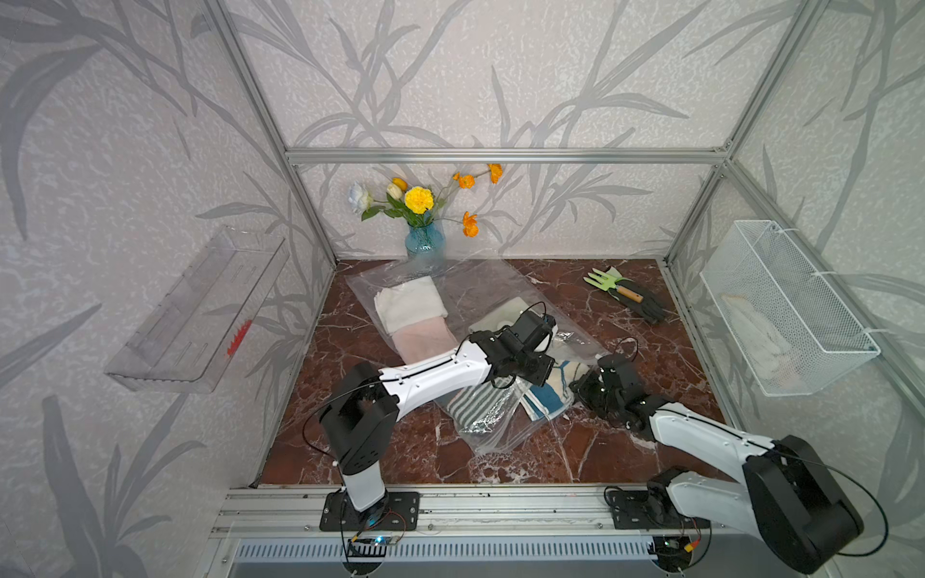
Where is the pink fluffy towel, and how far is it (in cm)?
(425, 338), 100.6 cm
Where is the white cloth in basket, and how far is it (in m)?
(774, 359), 0.739 m
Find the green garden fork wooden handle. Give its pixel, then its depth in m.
(623, 291), 1.119 m
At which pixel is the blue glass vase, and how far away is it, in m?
(422, 244), 1.128 m
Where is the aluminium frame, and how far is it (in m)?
(726, 162), 0.956 m
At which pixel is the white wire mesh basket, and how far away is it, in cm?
(805, 341), 61.0 cm
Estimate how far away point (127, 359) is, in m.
0.562
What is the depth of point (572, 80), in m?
0.842
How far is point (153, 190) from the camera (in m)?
0.609
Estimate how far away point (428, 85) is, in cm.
84.8
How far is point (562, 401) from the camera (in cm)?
87.1
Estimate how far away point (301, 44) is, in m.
0.778
